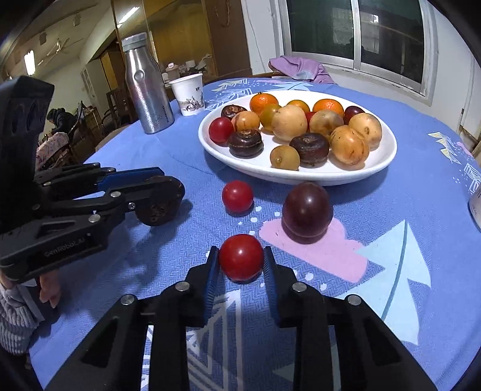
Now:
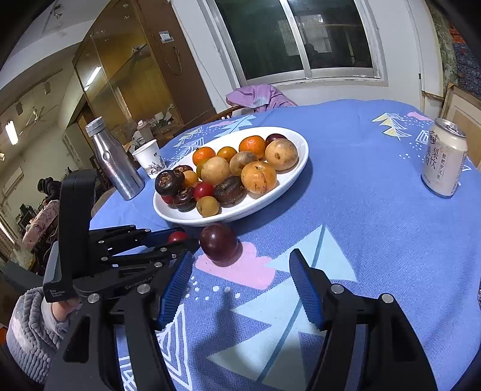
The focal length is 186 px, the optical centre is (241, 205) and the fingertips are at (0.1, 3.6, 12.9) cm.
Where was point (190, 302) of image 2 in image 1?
[252, 289]
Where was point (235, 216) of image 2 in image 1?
[327, 181]
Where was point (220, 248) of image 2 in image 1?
[311, 217]
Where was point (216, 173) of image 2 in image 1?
[294, 124]
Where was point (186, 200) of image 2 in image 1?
[250, 144]
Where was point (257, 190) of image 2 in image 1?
[350, 159]
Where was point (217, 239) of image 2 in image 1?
[313, 205]
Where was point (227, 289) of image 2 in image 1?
[309, 277]
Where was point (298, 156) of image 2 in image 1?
[382, 139]
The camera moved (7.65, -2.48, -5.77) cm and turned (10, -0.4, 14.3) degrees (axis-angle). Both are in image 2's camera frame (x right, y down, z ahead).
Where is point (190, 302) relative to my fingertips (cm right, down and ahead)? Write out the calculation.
Same point in image 1: (252, 289)
Lens distortion: too large to triangulate
Depth by eye ≈ 16.4 cm
Right of the camera ≈ -5.2 cm
Down from the camera ≈ 9.8 cm
Offset = (right, down, depth) - fingertips = (-5.2, 9.8, 16.4) - (0.1, 3.6, 12.9) = (-5.3, 6.2, 3.5) cm
Between the fingers? no
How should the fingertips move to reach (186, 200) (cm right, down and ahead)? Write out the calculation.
Same point in image 1: (250, 144)
Lens distortion: small
Without the rotation = (250, 144) rotated by (-10, 0.4, -14.3) degrees = (240, 178)
Disparity in x = 240 - 186 = 54 px
Pixels from centre = 240 - 241 = -1 px
Depth = (focal length * move right - pixels from centre * move ahead) / disparity = (186 * 7.65 - (-1) * (-5.77)) / 54 = (1422.9 - 5.77) / 54 = 1417.13 / 54 = 26.2 cm
Right of the camera ≈ -8.0 cm
Down from the camera ≈ -0.6 cm
Offset = (right, down, depth) - fingertips = (-8.0, -0.6, 26.2) - (0.1, 3.6, 12.9) = (-8.1, -4.2, 13.3) cm
Between the fingers? no
